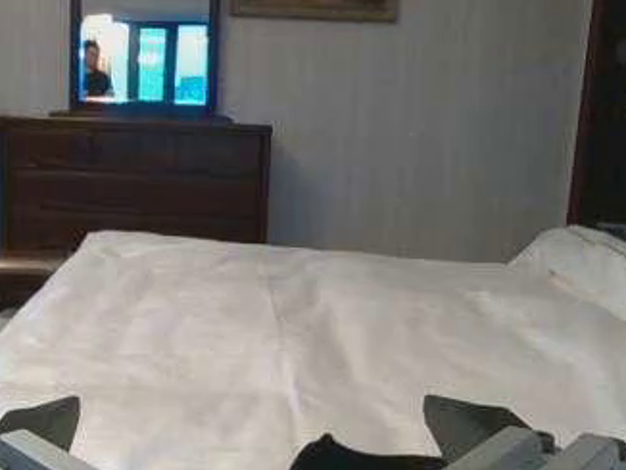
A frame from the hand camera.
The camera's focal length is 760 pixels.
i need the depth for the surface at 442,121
Around 12.5 ft
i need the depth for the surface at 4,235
Around 10.2 ft
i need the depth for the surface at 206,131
Around 10.4 ft
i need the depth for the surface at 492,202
Around 12.8 ft
